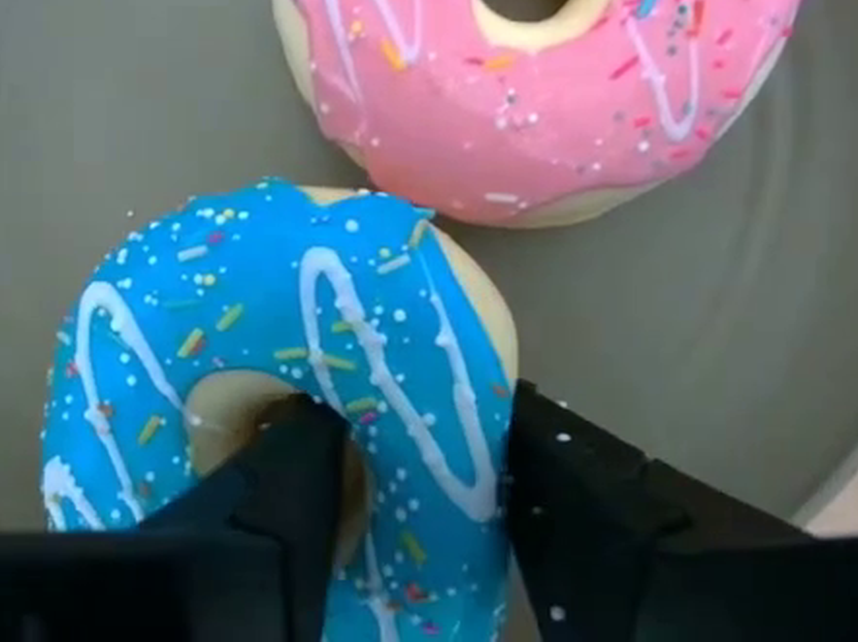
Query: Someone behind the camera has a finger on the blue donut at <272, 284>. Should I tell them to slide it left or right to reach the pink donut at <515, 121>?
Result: Right
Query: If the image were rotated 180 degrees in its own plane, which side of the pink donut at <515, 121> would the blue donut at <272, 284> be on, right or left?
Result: Right
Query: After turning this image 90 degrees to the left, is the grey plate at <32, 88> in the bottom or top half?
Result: Bottom
